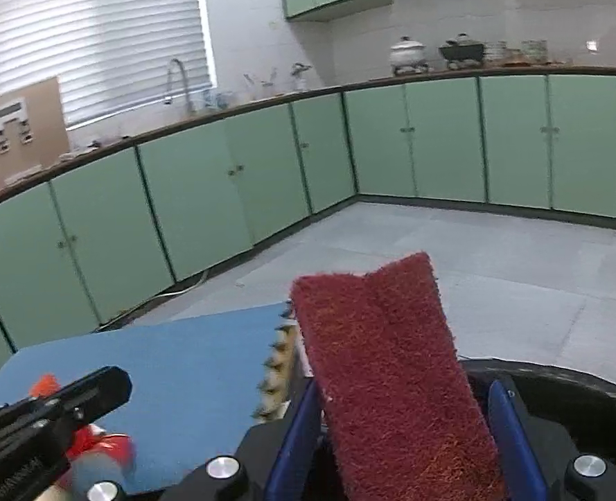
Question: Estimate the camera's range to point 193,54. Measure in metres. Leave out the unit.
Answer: 2.469

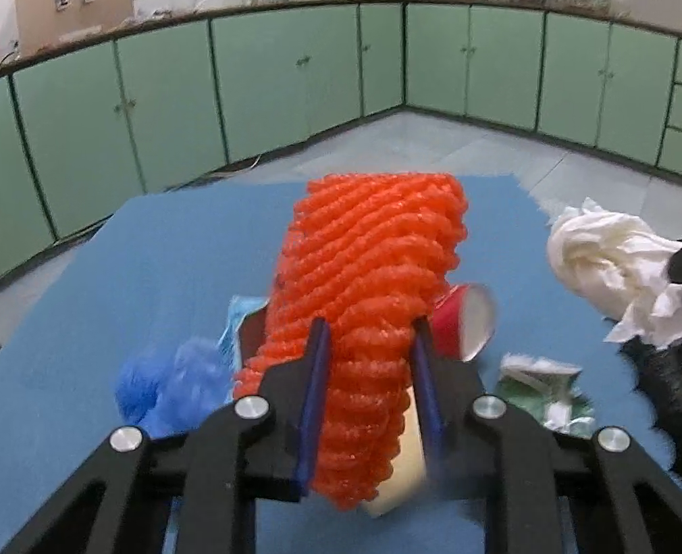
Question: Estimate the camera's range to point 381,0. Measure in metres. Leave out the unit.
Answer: 2.104

